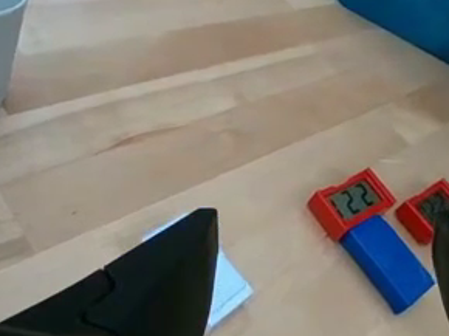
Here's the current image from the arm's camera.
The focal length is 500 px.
* **the dark blue block near (x=373, y=245) max extent:** 6.2 cm
